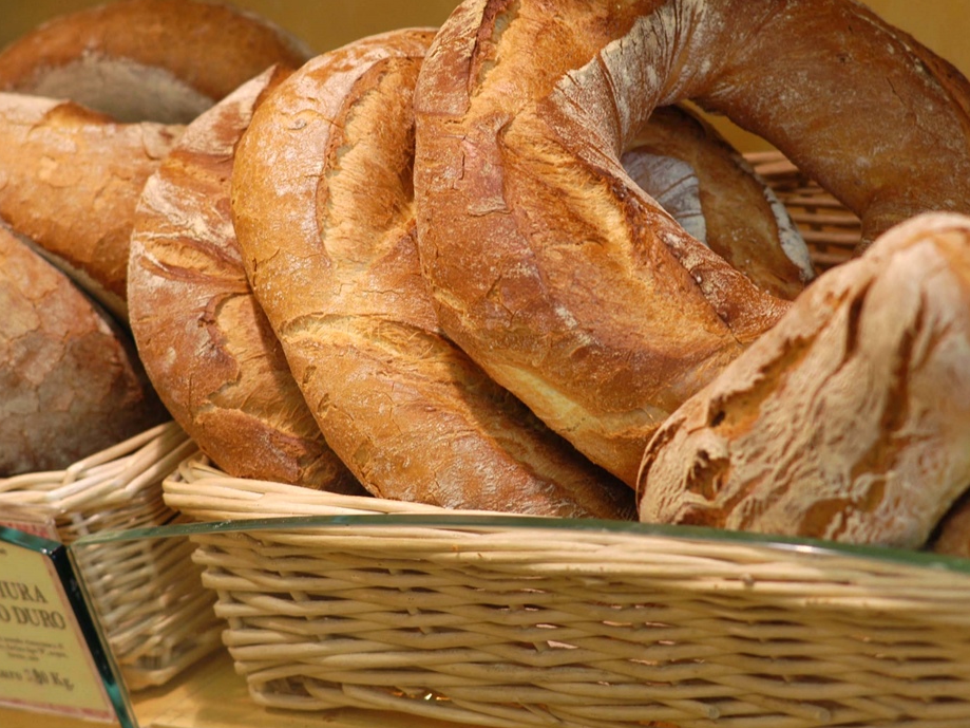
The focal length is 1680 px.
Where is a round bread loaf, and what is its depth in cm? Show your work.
Pixel: (571, 192)
Opposite edges: (424, 263), (936, 55)
Size in pixels = √((936 - 424)² + (263 - 55)²) = 553 px
Actual size ≈ 28.0 cm
Distance from the camera = focal length × actual size / size in pixels = 1680 × 28.0 / 553 = 85.1 cm
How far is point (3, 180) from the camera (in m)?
1.01
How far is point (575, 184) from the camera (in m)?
0.82
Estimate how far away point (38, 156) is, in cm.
101.5
